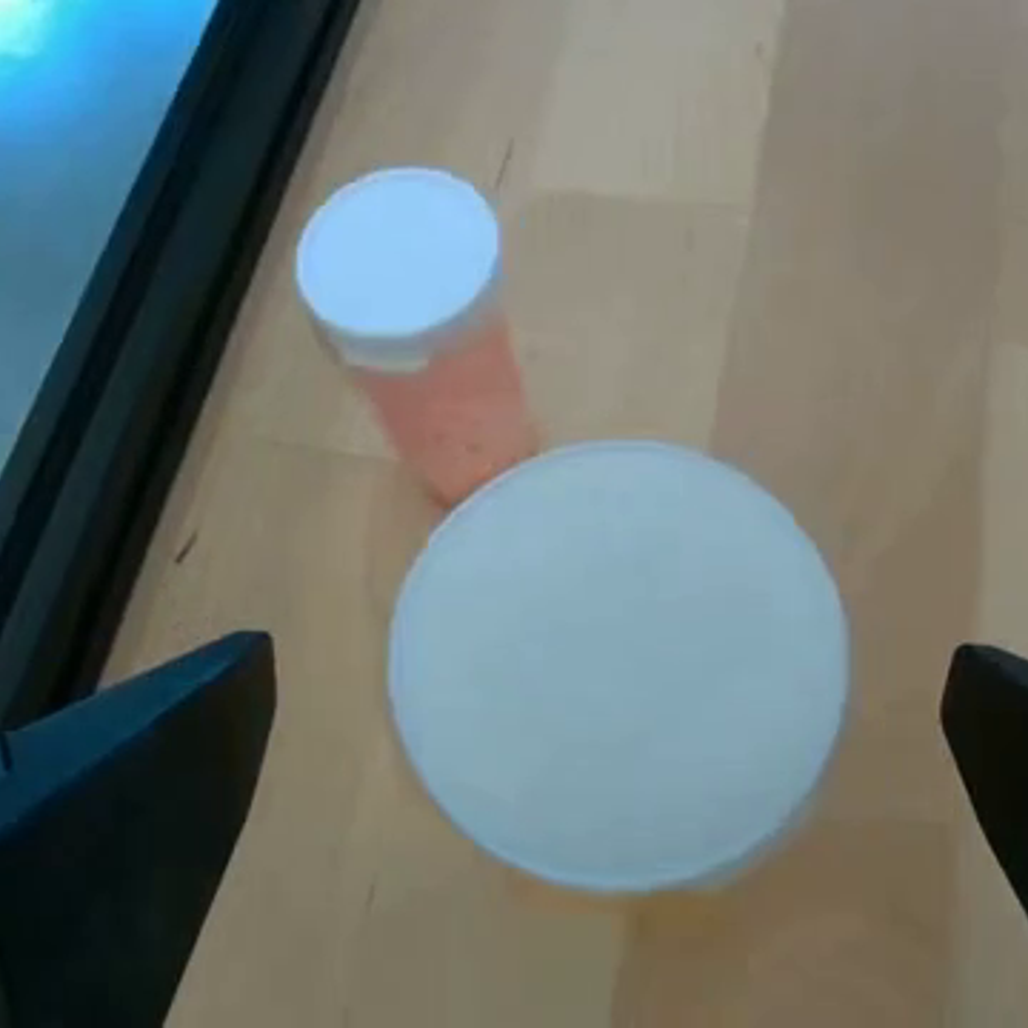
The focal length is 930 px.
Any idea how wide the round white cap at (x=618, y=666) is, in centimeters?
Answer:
Roughly 4.4 centimetres.
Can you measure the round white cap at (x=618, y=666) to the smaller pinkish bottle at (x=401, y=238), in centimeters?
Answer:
Roughly 6.2 centimetres.
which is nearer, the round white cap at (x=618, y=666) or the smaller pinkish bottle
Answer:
The round white cap.
